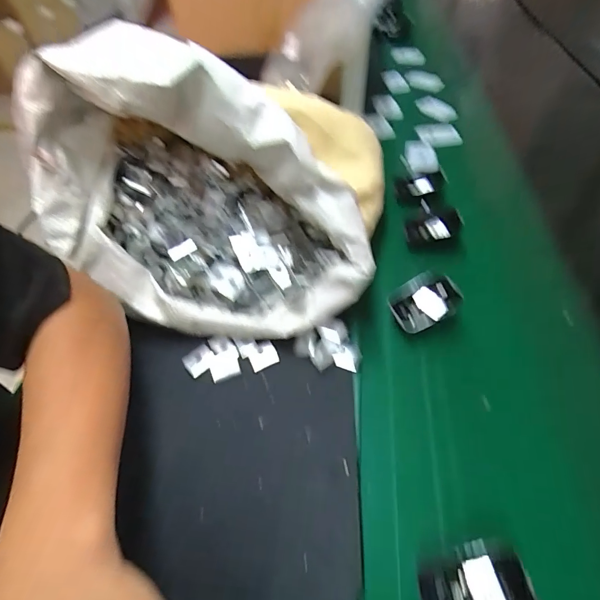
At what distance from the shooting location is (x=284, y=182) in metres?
0.359

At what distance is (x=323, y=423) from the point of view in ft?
1.079

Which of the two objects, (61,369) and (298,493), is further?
(298,493)

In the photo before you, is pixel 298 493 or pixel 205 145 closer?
pixel 298 493

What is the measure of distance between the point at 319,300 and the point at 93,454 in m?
0.224

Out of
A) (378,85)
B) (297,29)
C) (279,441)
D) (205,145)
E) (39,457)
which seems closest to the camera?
(39,457)

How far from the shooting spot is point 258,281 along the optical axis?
0.368 m

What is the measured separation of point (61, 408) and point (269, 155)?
263mm

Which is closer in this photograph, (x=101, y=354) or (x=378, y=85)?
(x=101, y=354)

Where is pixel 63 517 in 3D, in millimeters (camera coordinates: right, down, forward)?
(-133, 122, 206)

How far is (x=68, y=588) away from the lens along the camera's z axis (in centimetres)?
18.5

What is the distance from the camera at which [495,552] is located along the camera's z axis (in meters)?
0.244

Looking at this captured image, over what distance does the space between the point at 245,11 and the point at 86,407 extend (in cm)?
87.0

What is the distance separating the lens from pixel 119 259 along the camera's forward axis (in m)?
0.365

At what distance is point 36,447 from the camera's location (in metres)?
0.225

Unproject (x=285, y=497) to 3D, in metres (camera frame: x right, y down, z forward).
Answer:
(-0.011, 0.159, 0.295)

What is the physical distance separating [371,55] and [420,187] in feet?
1.731

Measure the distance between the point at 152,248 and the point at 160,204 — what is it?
5.6 centimetres

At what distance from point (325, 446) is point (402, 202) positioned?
36.9 cm

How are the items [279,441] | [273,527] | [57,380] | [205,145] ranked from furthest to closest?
[205,145], [279,441], [273,527], [57,380]

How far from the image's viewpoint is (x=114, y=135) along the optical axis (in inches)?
17.43

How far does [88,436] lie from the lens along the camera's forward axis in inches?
9.55

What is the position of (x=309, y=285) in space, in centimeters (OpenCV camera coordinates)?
(1.0, -1.5, 37.1)
